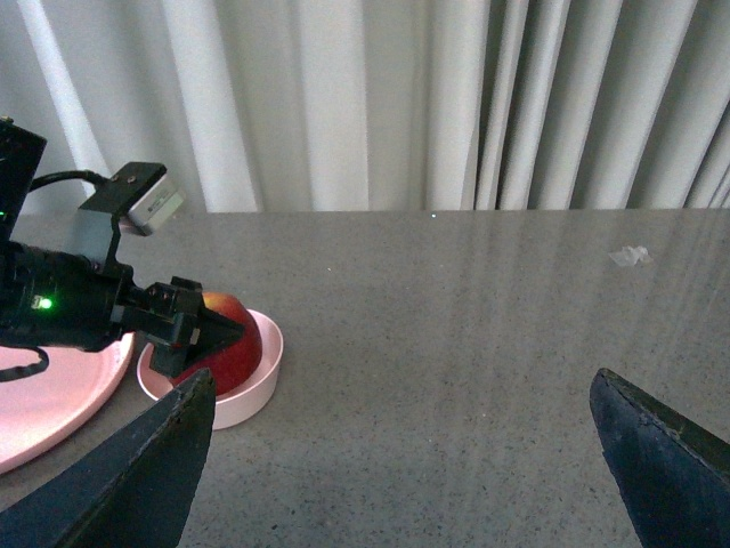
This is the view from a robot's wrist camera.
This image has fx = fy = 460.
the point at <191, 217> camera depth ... 28.9 inches
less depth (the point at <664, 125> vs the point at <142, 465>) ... the point at <142, 465>
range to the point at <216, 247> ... 25.3 inches
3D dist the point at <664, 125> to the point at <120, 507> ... 31.2 inches
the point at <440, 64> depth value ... 23.8 inches
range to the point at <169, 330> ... 12.1 inches
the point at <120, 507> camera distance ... 2.6 inches
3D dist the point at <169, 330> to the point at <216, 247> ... 13.9 inches
